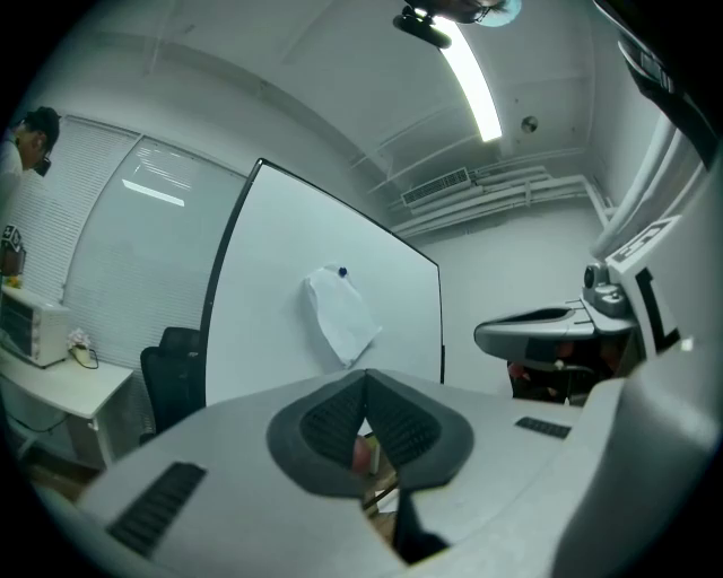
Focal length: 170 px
How far away from the viewer does the blue magnet seen at (x=342, y=273) sit?
about 55.7 centimeters
How far is the spot at pixel (x=402, y=183) from where the picture was taken?
about 226.7 centimeters
closer to camera: the spot at pixel (x=395, y=181) or the spot at pixel (x=267, y=261)?
the spot at pixel (x=267, y=261)
The spot at pixel (x=409, y=431) or the spot at pixel (x=231, y=377), which one's closer?
the spot at pixel (x=409, y=431)
How much distance separates the camera from the spot at pixel (x=302, y=285)?
about 45.9 centimeters
How much distance separates the camera from the spot at pixel (x=416, y=323)?
about 81.4 centimeters
